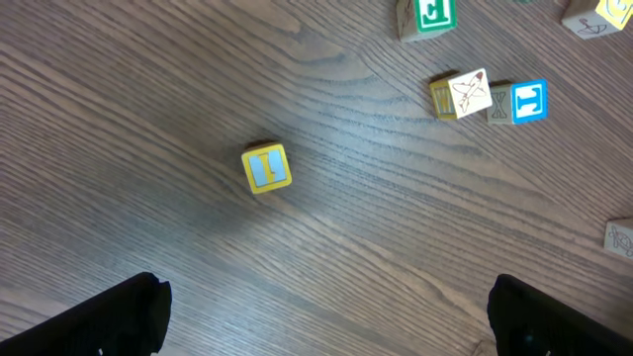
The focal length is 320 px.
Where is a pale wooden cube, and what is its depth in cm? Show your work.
Pixel: (618, 233)
Opposite edges: (618, 220), (618, 253)
Apparent span = 253 - 220 = 33 px
Actual span ≈ 3.2 cm
Depth = focal length × actual span / apparent span = 320 × 3.2 / 33 = 31.0 cm
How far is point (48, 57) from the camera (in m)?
0.22
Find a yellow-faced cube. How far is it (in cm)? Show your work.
Pixel: (264, 161)
Opposite edges: (260, 146), (273, 189)
Apparent span = √((273 - 260)² + (189 - 146)²) = 45 px
Actual span ≈ 3.1 cm
Depth = focal length × actual span / apparent span = 320 × 3.1 / 45 = 22.0 cm
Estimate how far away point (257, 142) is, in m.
0.25
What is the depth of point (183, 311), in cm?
26.8
